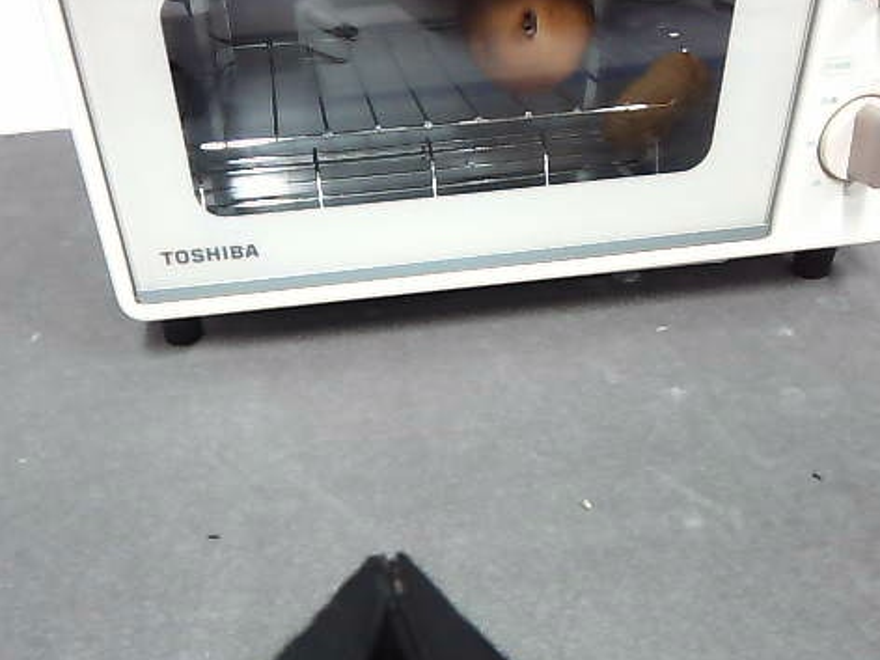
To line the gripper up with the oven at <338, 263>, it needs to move 2.3 cm to the left.
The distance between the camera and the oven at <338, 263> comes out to 37.9 cm.
